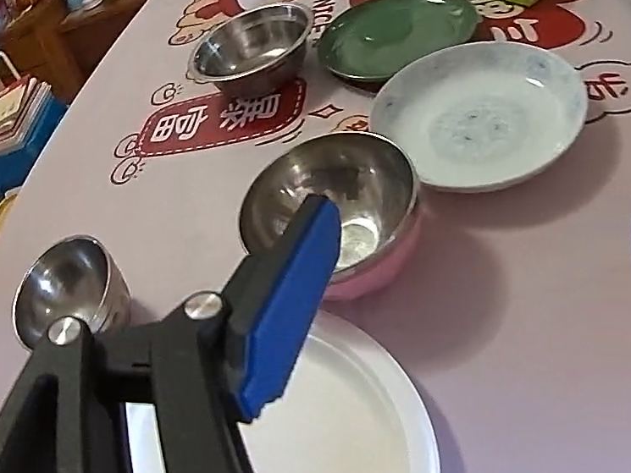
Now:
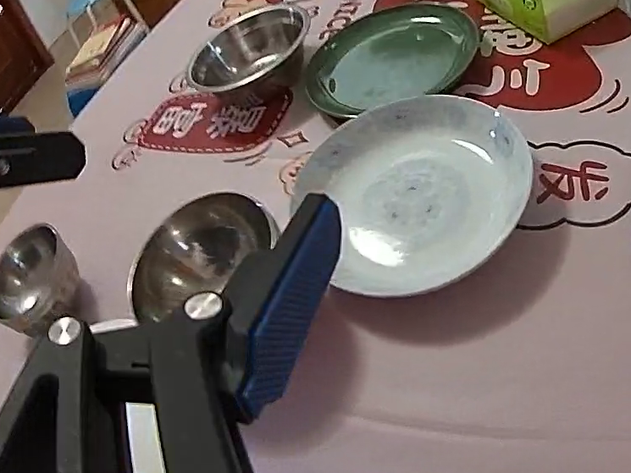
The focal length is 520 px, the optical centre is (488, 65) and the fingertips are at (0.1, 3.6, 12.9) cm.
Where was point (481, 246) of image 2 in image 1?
[555, 142]
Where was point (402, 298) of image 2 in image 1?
[501, 189]
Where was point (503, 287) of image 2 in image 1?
[585, 165]
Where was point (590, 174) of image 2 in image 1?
[610, 81]
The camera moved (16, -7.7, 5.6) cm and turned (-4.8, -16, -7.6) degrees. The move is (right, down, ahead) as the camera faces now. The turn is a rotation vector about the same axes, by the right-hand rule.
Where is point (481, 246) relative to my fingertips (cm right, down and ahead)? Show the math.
In image 1: (555, 142)
Lens distortion: small
Corrected for the turn = (555, 142) rotated by (4.8, 16, 7.6) degrees = (701, 121)
Disparity in x = 701 - 481 = 220 px
Pixels from centre = 701 - 488 = 213 px
Depth = (focal length * move right - pixels from centre * move ahead) / disparity = (520 * 16 - 213 * 5.6) / 220 = (8320 - 1192.8) / 220 = 7127.2 / 220 = 32.4 cm
Right of the camera: about -0.5 cm
Down from the camera: about 11.8 cm
From the fingertips = (right, down, depth) - fingertips = (-0.5, 11.8, 32.4) - (0.1, 3.6, 12.9) = (-0.6, 8.2, 19.5) cm
Would the fingertips close on that exact spot? no
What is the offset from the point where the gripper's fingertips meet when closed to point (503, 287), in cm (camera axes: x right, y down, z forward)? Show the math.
In image 1: (585, 165)
Lens distortion: significant, but it mostly cancels in the depth
Corrected for the turn = (585, 165) rotated by (4.8, 16, 7.6) degrees = (732, 151)
Disparity in x = 732 - 503 = 229 px
Pixels from centre = 732 - 488 = 244 px
Depth = (focal length * move right - pixels from centre * move ahead) / disparity = (520 * 16 - 244 * 5.6) / 229 = (8320 - 1366.4) / 229 = 6953.6 / 229 = 30.4 cm
Right of the camera: about 0.9 cm
Down from the camera: about 13.8 cm
From the fingertips = (right, down, depth) - fingertips = (0.9, 13.8, 30.4) - (0.1, 3.6, 12.9) = (0.8, 10.2, 17.5) cm
Would the fingertips close on that exact spot? no
